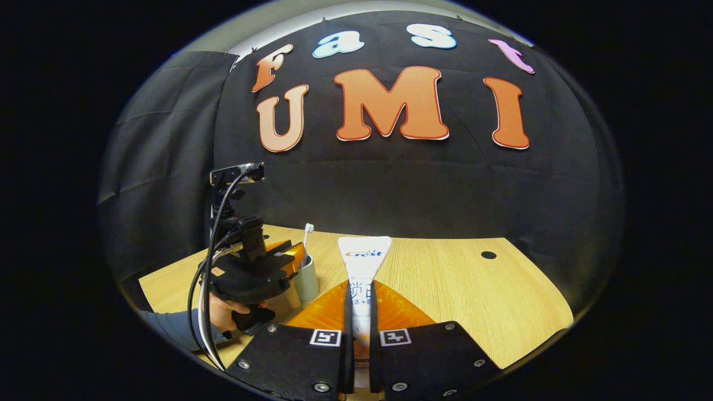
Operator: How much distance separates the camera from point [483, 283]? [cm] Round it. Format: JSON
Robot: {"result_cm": 28}
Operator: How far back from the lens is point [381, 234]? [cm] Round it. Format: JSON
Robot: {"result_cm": 62}
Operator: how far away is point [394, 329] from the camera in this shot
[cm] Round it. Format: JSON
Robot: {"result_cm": 6}
